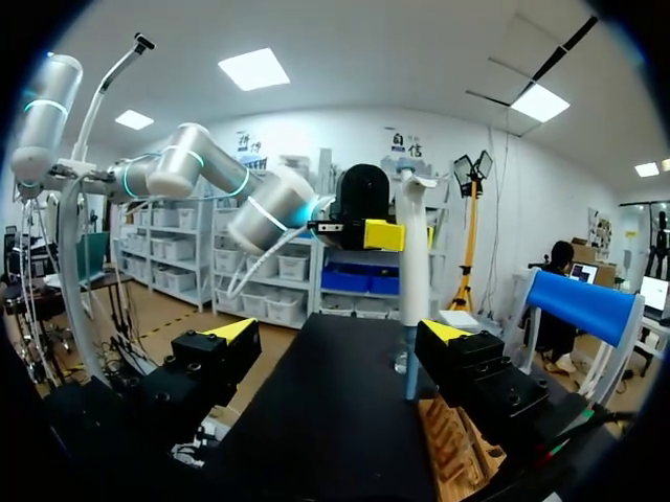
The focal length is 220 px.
Which one is more in the foreground, the spot at pixel <501, 132> or the spot at pixel <460, 164>? The spot at pixel <460, 164>
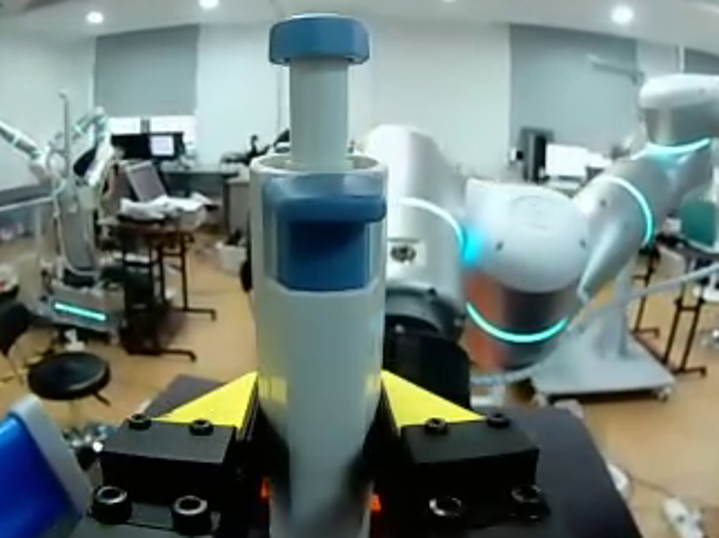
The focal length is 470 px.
Which one is more in the foreground, the spot at pixel <693, 296> or the spot at pixel <390, 45>? The spot at pixel <693, 296>
